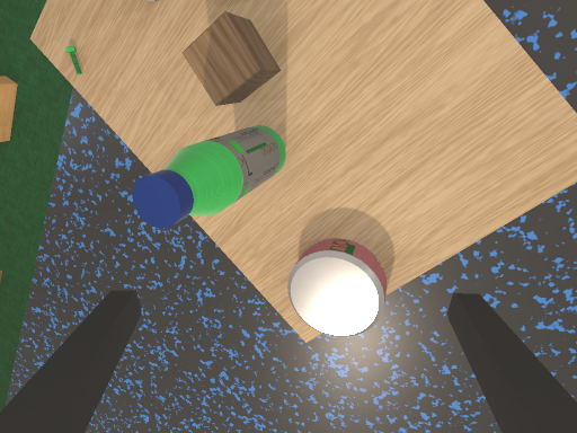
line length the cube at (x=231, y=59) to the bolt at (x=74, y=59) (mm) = 190
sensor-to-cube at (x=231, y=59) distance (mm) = 262
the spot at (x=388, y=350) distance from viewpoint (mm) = 357
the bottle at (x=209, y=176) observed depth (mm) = 216
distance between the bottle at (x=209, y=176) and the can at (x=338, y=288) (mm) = 154
